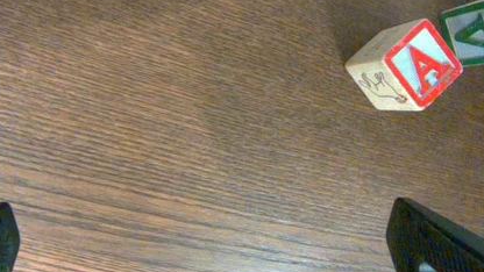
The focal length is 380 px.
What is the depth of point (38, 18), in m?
0.165
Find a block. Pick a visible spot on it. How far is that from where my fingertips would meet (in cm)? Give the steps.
Where the fingertips would meet: pixel (202, 221), depth ≈ 9.5 cm
Block: pixel (405, 68), depth ≈ 16.1 cm
Forward = object depth - fingertip depth = 16.1 - 9.5 = 6.6 cm
Right of the fingertips ≈ 8.6 cm
Down from the fingertips ≈ -4.2 cm
Total distance = √(forward² + right² + down²) = √(6.6² + 8.6² + (-4.2)²) = 11.6 cm
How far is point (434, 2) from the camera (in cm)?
19.9
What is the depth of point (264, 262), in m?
0.177
